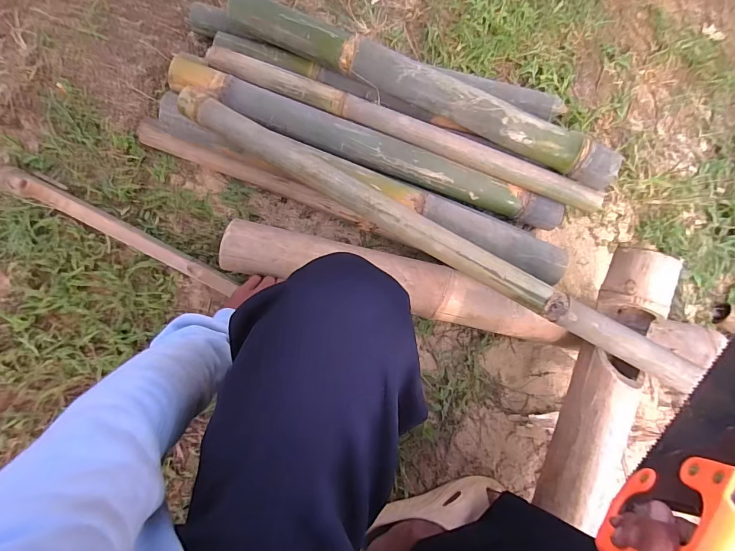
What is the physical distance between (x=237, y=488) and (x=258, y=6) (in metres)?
0.673

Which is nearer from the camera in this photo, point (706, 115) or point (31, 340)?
point (31, 340)

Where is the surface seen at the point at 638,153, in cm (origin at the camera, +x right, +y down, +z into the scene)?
(52.7, -23.8, 75.3)

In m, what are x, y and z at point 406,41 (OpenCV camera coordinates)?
(0.078, -0.463, 0.763)

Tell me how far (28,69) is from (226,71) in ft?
1.211

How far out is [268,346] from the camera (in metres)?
0.305

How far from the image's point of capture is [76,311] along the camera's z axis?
0.660m

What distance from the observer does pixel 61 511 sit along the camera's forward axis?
0.199m

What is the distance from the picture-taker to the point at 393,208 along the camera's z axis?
53.5 cm

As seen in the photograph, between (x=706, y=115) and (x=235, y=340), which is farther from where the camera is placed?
(x=706, y=115)

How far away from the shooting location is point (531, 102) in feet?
2.332

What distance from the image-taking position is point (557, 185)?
0.643m

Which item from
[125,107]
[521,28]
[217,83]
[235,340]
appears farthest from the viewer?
[521,28]

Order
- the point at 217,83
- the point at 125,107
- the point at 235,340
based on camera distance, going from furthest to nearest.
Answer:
the point at 125,107
the point at 217,83
the point at 235,340

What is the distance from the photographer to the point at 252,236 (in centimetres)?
59.2

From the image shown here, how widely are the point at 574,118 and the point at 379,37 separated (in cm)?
40.5

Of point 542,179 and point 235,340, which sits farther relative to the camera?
point 542,179

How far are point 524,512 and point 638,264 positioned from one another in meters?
0.393

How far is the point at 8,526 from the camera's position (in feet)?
0.593

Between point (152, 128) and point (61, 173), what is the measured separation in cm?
19.3

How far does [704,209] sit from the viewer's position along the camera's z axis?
763 millimetres

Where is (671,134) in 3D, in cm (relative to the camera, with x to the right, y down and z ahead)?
(63.4, -29.5, 80.6)

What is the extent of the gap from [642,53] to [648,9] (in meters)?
0.088
